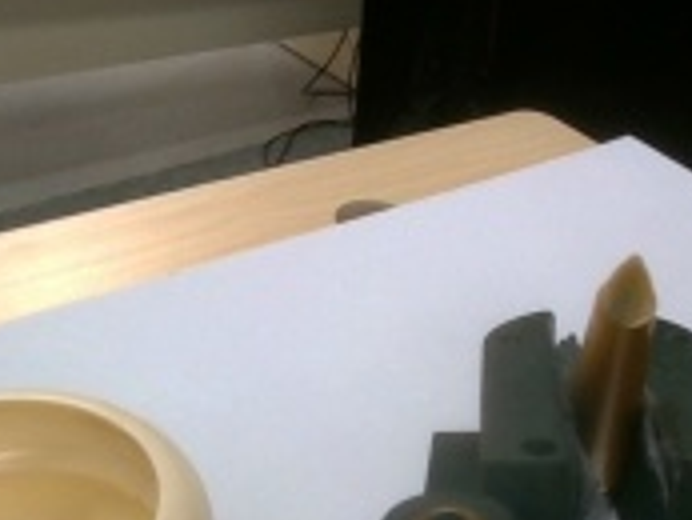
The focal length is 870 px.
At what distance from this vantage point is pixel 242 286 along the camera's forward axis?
0.470 metres

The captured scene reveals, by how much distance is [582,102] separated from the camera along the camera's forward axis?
56.21 inches

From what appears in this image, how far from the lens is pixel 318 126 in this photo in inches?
83.49

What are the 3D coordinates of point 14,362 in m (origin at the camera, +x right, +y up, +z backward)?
(-0.142, -0.046, -0.408)

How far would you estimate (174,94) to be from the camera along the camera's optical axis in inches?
76.24

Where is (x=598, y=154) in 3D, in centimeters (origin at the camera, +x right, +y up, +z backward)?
(19.4, 8.2, -65.3)

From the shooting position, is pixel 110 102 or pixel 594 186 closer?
pixel 594 186

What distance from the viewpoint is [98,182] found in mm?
1802

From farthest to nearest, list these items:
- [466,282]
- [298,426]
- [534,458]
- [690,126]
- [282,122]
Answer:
[282,122] > [690,126] > [466,282] > [298,426] > [534,458]

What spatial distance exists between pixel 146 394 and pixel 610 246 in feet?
0.994

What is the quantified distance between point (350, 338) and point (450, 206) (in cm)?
15.5

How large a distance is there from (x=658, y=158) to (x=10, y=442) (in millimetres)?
541

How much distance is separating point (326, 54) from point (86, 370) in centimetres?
183.8

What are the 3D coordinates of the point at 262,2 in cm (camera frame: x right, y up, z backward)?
(-15.0, 49.7, -178.7)

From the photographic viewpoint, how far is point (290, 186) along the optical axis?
60.3 centimetres

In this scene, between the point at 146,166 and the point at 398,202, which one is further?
the point at 146,166

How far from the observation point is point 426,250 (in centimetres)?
51.6

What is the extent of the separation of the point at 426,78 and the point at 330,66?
0.614 metres

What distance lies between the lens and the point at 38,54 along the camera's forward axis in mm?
1569

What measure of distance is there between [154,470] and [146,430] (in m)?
0.015

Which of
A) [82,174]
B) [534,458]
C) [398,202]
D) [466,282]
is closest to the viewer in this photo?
[534,458]

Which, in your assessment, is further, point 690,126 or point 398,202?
point 690,126

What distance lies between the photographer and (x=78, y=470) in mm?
267
